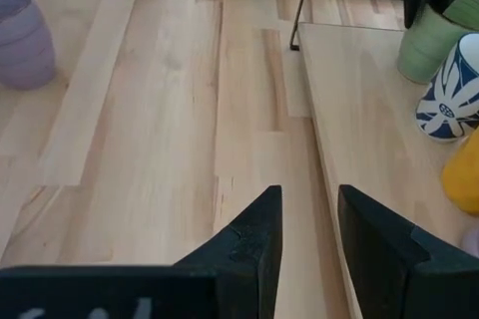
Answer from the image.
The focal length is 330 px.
The axial distance from the jaws to the green mug at (435,33) is 0.294 metres.
From the end effector fingertips to the lavender mug at (9,39) it is 0.375 metres.
The in-plane displacement between the gripper axis and the green mug at (435,33) amounts to 0.163 metres to the right and 0.042 metres up.
